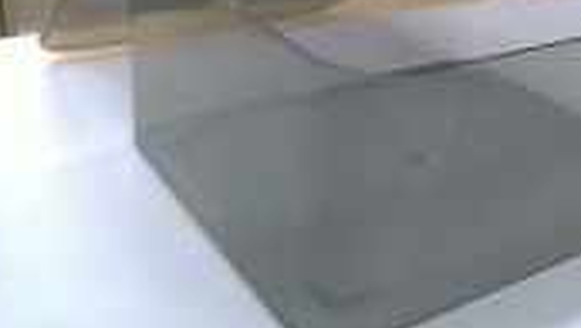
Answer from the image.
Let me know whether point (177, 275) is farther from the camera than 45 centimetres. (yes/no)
No

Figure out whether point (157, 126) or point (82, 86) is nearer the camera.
point (157, 126)

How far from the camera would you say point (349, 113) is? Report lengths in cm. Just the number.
19.7

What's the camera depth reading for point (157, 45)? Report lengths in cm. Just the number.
28.2

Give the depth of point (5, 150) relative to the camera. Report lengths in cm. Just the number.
32.1

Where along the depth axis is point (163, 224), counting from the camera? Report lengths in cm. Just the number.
28.8

